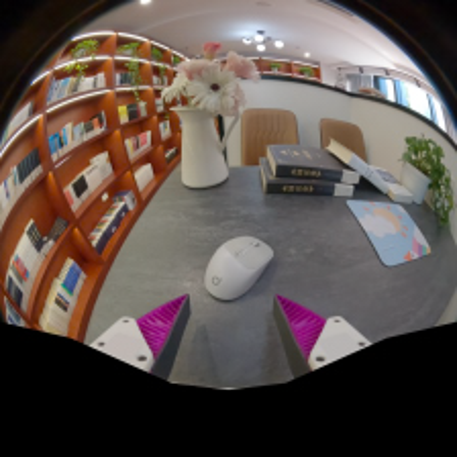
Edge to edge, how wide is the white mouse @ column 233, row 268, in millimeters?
59 millimeters wide.
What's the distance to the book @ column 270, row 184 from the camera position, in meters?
I'd estimate 0.38 meters.
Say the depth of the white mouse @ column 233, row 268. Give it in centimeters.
Roughly 21 centimeters from the viewpoint.
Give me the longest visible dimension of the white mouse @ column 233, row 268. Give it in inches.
That's around 4 inches.
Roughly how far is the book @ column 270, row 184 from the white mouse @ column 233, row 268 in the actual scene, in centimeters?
It comes to 24 centimeters.
